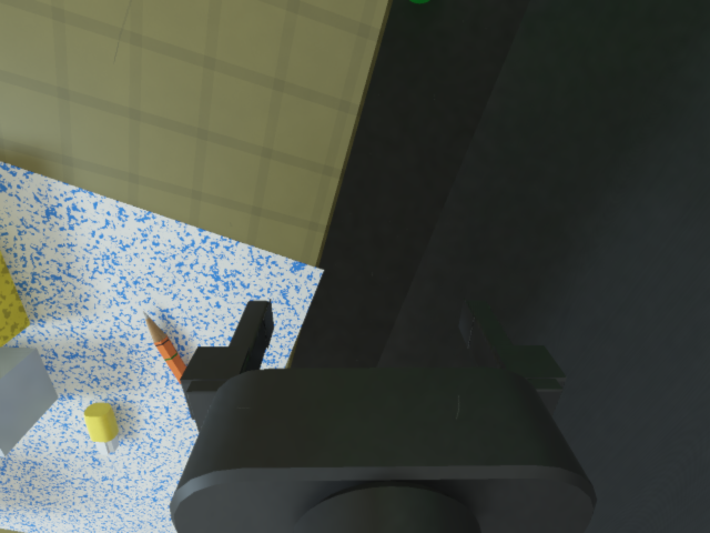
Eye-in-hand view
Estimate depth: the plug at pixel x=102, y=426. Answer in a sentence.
The depth of the plug at pixel x=102, y=426 is 25.1 cm.
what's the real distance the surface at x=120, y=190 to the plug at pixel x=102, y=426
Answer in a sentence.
The 3D distance between the surface at x=120, y=190 and the plug at pixel x=102, y=426 comes to 17.2 cm.
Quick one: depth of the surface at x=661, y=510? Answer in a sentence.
The surface at x=661, y=510 appears at a camera distance of 30.2 cm.
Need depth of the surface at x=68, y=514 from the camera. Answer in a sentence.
The range from the camera to the surface at x=68, y=514 is 31.9 cm.
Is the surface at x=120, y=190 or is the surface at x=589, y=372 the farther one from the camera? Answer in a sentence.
When the surface at x=120, y=190 and the surface at x=589, y=372 are compared by camera distance, the farther is the surface at x=589, y=372.
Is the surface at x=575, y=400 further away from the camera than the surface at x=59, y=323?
Yes
